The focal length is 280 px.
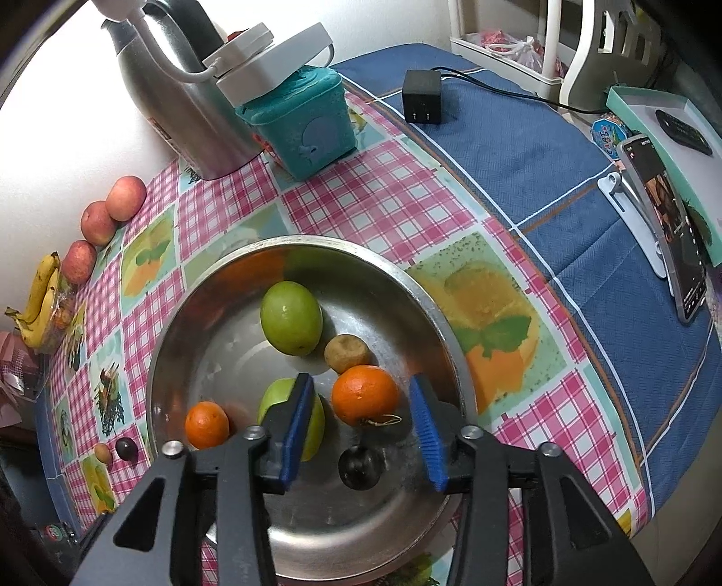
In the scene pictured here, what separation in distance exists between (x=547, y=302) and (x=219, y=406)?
0.795 feet

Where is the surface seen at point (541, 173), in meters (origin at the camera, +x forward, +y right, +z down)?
(0.187, 0.163, -0.123)

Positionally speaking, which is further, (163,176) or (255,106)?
(163,176)

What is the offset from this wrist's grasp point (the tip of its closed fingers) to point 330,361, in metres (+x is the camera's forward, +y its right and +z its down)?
(0.031, -0.018, -0.006)

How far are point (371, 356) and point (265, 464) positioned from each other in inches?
4.39

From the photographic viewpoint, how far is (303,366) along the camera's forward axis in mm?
183

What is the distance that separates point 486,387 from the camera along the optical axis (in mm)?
153

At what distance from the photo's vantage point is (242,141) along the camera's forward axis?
0.808 feet

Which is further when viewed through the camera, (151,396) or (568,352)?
(151,396)

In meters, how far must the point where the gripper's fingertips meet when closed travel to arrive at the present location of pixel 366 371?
0.01

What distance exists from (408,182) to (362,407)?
0.18m

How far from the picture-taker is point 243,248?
182mm

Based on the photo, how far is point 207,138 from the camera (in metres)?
0.22

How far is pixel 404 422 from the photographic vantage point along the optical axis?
0.16 metres

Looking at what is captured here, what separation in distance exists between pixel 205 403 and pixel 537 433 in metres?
0.22

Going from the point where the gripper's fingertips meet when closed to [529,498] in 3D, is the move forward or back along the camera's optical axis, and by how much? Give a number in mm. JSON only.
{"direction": "back", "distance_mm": 73}

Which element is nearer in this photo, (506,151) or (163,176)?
(506,151)

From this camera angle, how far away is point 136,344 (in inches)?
8.97

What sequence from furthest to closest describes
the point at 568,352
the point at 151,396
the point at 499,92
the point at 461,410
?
the point at 499,92 > the point at 151,396 > the point at 568,352 > the point at 461,410

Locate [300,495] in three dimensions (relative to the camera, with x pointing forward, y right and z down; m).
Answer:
(0.156, -0.041, 0.127)

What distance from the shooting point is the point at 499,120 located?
21.4cm

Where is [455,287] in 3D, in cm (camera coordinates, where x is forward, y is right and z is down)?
(17.6, 6.3, -1.5)

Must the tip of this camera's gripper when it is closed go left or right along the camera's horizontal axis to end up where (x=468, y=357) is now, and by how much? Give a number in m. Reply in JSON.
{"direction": "right", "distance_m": 0.066}

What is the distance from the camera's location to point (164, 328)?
181 mm

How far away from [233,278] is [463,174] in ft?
0.66

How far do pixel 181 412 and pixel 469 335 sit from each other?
22.7cm

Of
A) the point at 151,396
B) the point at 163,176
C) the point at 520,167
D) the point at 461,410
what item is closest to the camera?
the point at 461,410
